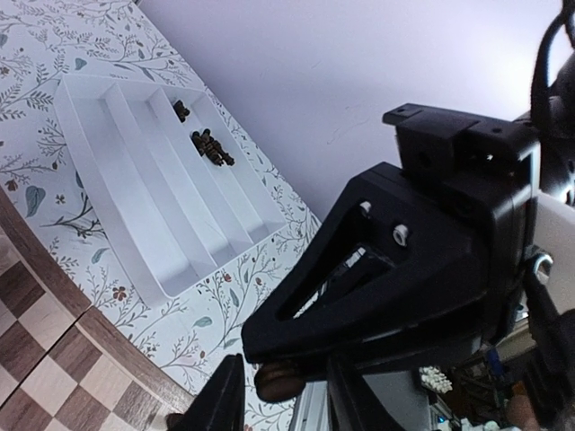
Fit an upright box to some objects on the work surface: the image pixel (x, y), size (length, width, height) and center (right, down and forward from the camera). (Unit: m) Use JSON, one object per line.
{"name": "white plastic tray", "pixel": [171, 216], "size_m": [0.265, 0.264, 0.037], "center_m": [-0.133, -0.062, 0.360]}

